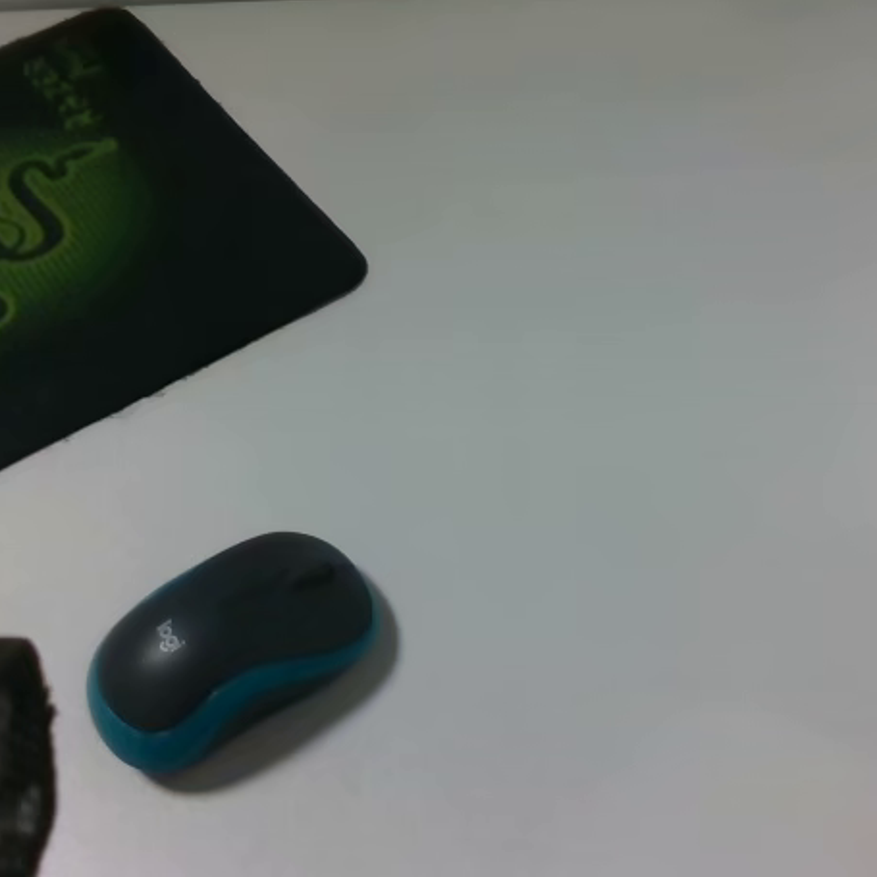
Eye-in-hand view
**What's the span of the mouse at (x=238, y=671) along its longest direction, in metres? Digits only.**
0.10

**width of the mouse at (x=238, y=671), in metres? Digits only.**
0.06

**the depth at the mouse at (x=238, y=671), in metres? Digits only.**
0.37

